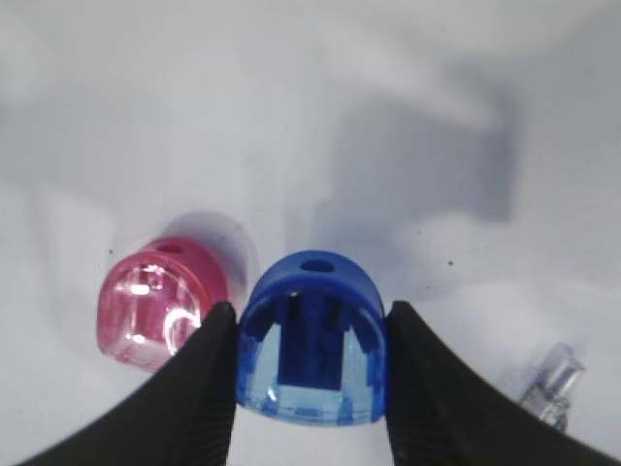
Prompt: The pink sharpener at pixel [160, 311] — depth?
Response: Approx. 5.6 inches.

Prompt: Of the blue pencil sharpener at pixel [312, 340] and the spot at [168, 77], which one is farther from the camera?
Response: The spot at [168, 77].

Prompt: Of the two, the spot at [341, 282] and the spot at [568, 340], which is closest to the camera?
Response: The spot at [341, 282].

Prompt: What's the depth of the spot at [10, 382] in this frame?
Response: Approx. 7.0 inches.

Prompt: Give the depth of the spot at [73, 334] relative to the camera.
Response: Approx. 6.6 inches.

